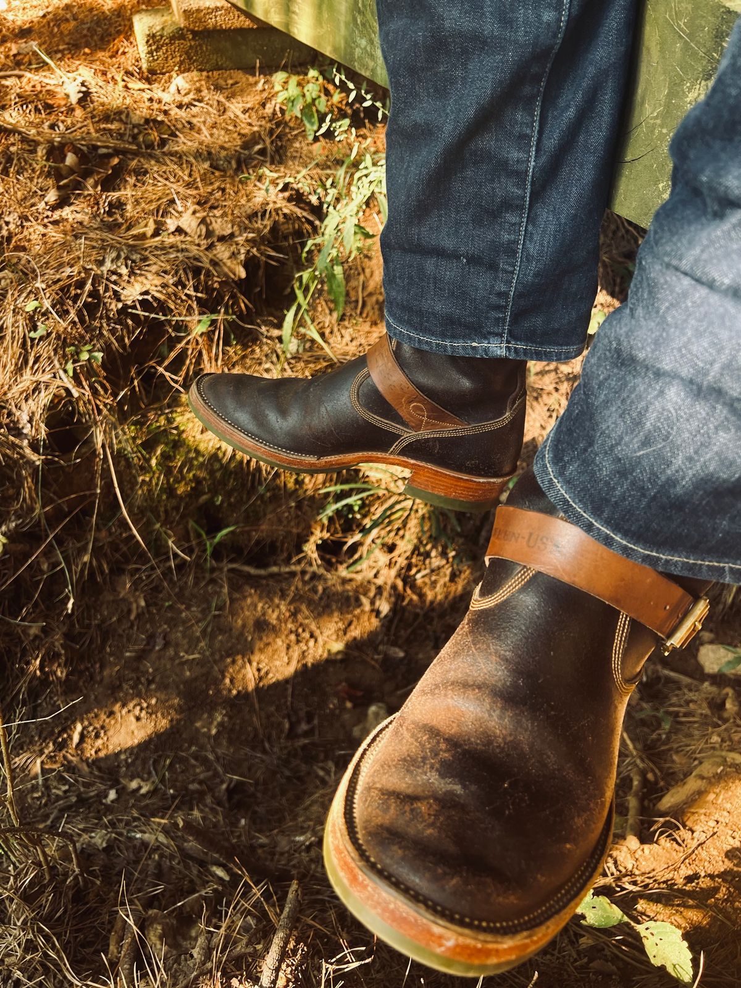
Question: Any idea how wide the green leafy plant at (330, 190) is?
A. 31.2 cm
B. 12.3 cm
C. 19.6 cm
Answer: B. 12.3 cm

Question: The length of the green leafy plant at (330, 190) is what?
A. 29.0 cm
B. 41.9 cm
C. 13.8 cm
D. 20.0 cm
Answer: A. 29.0 cm

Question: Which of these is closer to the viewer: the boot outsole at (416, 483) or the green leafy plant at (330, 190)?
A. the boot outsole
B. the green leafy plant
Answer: A. the boot outsole

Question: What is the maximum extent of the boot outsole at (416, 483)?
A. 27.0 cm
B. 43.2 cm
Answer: A. 27.0 cm

